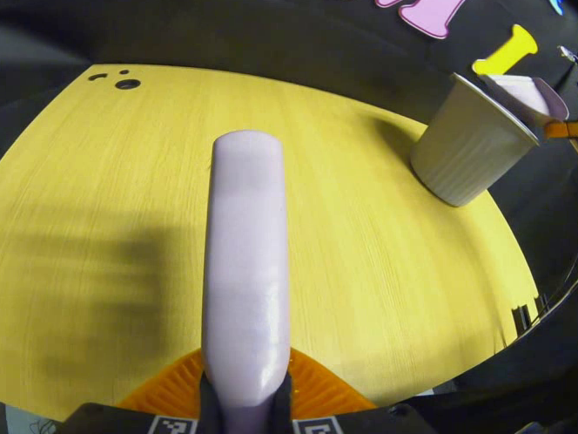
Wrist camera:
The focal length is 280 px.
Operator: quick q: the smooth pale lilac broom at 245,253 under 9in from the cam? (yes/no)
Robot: Yes
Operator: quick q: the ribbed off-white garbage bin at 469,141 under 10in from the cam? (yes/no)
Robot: No
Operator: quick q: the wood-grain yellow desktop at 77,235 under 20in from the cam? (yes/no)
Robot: Yes
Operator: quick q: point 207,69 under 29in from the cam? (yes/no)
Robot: Yes
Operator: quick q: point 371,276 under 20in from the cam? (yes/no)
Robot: Yes
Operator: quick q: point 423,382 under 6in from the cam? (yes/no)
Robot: No
